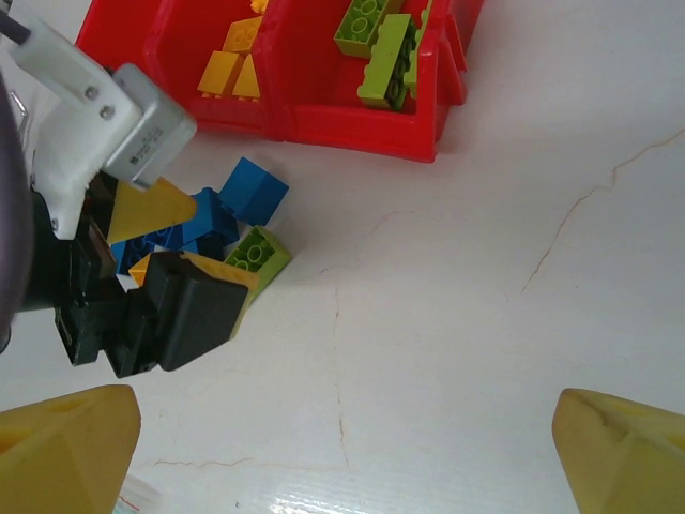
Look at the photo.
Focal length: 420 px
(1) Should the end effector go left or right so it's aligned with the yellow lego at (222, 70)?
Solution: left
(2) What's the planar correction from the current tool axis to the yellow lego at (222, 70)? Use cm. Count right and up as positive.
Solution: [-10.6, 5.4]
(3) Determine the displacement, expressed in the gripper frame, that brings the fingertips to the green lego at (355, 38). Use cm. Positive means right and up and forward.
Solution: [0.7, 7.8, 29.3]
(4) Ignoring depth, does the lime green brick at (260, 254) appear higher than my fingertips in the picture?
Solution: Yes
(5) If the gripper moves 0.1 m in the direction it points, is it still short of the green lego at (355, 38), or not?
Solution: Yes
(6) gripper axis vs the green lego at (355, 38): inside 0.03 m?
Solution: No
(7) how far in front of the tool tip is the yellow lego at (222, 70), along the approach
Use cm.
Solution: 32.2
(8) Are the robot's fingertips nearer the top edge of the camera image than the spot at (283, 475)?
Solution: Yes
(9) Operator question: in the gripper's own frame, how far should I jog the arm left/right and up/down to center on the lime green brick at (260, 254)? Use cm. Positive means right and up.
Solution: [-6.5, -7.1]
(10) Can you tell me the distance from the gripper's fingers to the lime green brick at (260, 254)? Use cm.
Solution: 24.1
